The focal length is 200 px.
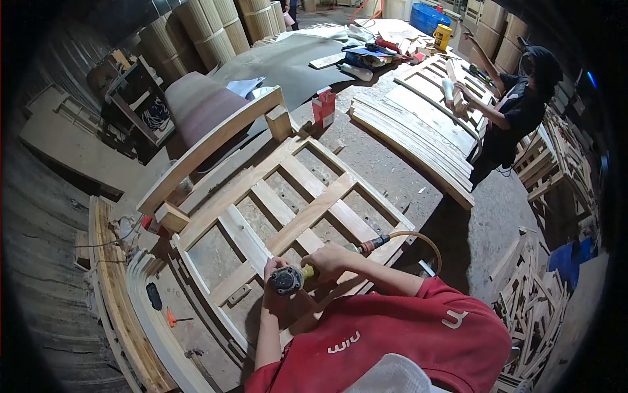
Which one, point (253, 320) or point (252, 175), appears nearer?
point (253, 320)

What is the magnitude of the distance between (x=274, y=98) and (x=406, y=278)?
64.9 centimetres

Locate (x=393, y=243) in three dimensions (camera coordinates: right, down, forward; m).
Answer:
(0.247, 0.120, 0.539)

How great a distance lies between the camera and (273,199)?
0.625 m

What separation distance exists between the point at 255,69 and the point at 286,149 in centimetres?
68.9

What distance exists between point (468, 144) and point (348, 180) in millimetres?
665

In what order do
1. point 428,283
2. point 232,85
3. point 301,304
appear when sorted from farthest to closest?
1. point 232,85
2. point 301,304
3. point 428,283

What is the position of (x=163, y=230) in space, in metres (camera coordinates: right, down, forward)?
(-0.605, 0.120, 0.672)

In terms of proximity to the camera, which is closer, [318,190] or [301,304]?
[301,304]

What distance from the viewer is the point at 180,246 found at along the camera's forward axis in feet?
1.969

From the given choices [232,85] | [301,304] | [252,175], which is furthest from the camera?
[232,85]

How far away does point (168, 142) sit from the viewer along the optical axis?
174.2 cm

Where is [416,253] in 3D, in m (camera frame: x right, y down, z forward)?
(0.704, 0.338, 1.150)

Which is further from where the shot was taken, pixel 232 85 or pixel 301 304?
pixel 232 85

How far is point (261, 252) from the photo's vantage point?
1.859 ft

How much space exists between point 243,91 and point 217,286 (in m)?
0.898

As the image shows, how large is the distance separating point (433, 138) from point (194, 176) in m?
0.997

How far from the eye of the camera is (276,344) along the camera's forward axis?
14.39 inches

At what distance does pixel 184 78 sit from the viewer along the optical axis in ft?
2.985

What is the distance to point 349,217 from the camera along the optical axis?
0.582 m

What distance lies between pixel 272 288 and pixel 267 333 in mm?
106

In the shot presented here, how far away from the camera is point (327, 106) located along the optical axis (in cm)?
65.2

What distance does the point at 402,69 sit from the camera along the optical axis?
3.100 ft
